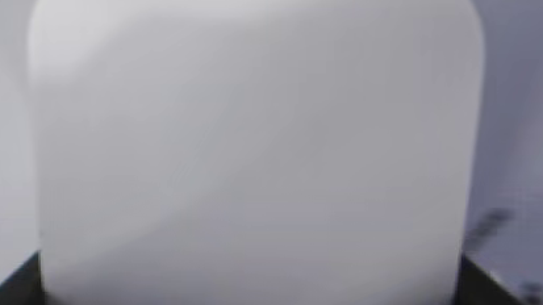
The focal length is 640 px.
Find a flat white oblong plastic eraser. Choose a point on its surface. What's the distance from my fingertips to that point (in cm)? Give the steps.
Where the fingertips would meet: pixel (241, 277), depth: about 12.1 cm
Flat white oblong plastic eraser: pixel (245, 153), depth: about 8.7 cm
Ahead = object depth - fingertip depth = 8.7 - 12.1 = -3.4 cm
Right of the fingertips: about 0.1 cm
Down from the fingertips: about -2.4 cm
Total distance = sqrt(ahead^2 + right^2 + down^2) = sqrt((-3.4)^2 + 0.1^2 + (-2.4)^2) = 4.2 cm
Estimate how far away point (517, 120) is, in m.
0.118
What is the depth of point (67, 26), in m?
0.084
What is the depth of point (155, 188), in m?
0.089
